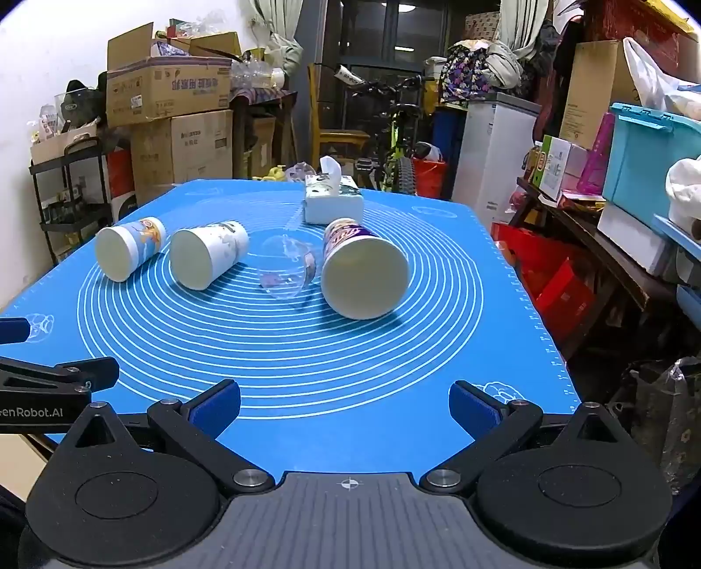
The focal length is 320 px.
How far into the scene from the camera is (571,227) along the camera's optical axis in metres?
0.76

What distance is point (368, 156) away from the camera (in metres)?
1.75

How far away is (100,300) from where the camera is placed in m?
0.30

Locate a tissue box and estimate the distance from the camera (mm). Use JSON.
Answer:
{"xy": [334, 203], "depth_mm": 486}

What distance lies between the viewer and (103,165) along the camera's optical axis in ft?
2.93

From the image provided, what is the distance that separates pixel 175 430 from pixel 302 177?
6.656 ft

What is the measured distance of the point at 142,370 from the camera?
9.15 inches

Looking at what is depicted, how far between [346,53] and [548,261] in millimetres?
2898

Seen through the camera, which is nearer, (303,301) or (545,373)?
(545,373)

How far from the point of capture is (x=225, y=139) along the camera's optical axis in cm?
120.8

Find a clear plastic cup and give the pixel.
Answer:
(287, 267)

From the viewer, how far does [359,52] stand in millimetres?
2510

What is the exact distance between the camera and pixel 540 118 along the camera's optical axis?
3.347ft

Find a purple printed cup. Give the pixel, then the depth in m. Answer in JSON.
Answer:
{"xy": [361, 272], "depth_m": 0.291}

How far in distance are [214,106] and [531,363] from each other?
53.89 inches

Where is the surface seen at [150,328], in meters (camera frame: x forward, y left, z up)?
(0.277, 0.192, -0.020)

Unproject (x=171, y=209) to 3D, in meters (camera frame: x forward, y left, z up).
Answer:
(0.544, 0.338, 0.188)

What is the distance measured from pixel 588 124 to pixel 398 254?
101.3 centimetres

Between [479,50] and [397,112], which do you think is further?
[479,50]

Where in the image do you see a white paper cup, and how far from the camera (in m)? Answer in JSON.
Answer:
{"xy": [205, 258], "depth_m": 0.308}

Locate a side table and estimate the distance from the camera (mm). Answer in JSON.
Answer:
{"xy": [595, 232], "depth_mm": 677}
